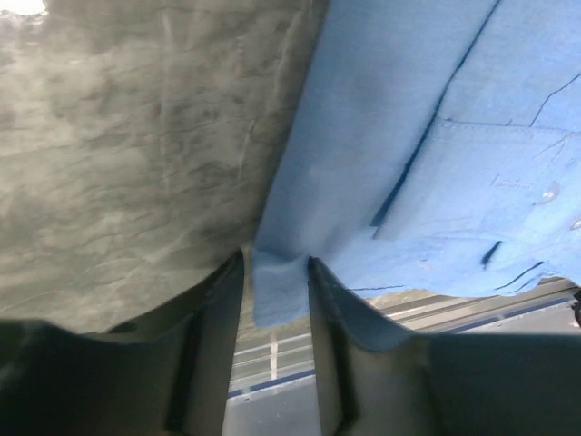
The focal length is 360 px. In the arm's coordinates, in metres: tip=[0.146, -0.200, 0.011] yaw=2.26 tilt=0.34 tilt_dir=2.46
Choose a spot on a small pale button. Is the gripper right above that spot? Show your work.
Small pale button: at (551, 193)
Spot straight below the gripper: (275, 262)
Error right in the image ≈ 0.121 m
Error up in the image ≈ 0.018 m
Image right, in the arm's axes = (cos(yaw), sin(yaw)) = (cos(2.26), sin(2.26)) = (-0.636, 0.772)
Image up, in the arm's axes = (-sin(yaw), cos(yaw)) = (-0.772, -0.636)
Move = error right · image right + error up · image up = 0.121 · (-0.636, 0.772) + 0.018 · (-0.772, -0.636) = (-0.091, 0.082) m
Goal = tip + move = (0.146, -0.200) + (-0.091, 0.082) = (0.055, -0.118) m
Distance to move = √((-0.091)² + 0.082²) = 0.122 m
Lined up (within 0.02 m)? 0.122 ≥ 0.02, so no
